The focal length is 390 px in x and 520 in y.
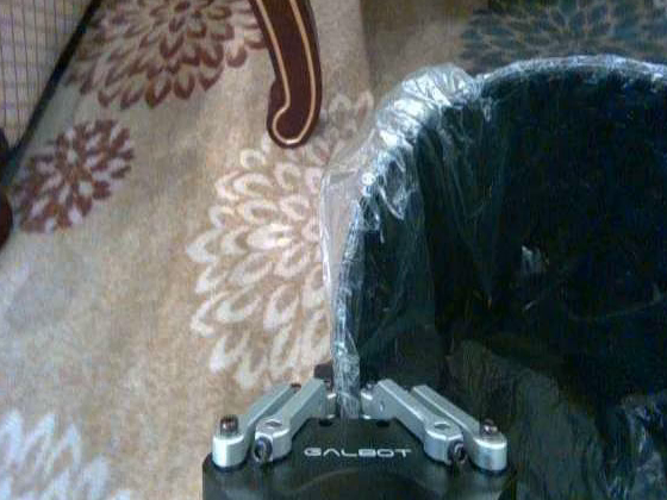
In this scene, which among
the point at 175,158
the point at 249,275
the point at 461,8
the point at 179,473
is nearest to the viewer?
the point at 179,473

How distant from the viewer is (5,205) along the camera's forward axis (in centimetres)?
61.5

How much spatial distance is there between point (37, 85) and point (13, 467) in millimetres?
540

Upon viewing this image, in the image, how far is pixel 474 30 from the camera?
2.387ft

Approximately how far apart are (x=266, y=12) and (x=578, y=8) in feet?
1.941

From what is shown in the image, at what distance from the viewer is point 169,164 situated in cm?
65.9

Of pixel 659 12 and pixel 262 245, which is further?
pixel 659 12

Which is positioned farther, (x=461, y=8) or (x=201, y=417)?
(x=461, y=8)

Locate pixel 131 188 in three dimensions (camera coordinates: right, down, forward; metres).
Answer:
(-0.341, -0.078, 0.643)

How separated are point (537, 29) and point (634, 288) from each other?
0.606m

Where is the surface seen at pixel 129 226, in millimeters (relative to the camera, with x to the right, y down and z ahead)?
(-323, -28, 603)

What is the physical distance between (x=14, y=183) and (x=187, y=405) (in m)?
0.521

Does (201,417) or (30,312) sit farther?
(30,312)

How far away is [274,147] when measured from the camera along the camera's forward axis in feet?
2.127

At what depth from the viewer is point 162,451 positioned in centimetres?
42.6

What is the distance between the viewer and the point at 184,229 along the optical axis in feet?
1.920

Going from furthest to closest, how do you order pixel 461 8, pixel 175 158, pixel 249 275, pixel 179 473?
pixel 461 8, pixel 175 158, pixel 249 275, pixel 179 473

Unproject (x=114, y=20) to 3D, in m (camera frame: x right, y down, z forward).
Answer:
(-0.528, -0.415, 0.915)

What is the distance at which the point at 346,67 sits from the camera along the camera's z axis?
0.719 meters

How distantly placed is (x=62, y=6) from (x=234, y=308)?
2.241 feet

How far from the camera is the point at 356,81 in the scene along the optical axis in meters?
0.698

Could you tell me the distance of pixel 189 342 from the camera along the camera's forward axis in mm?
490

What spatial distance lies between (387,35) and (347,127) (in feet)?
0.688
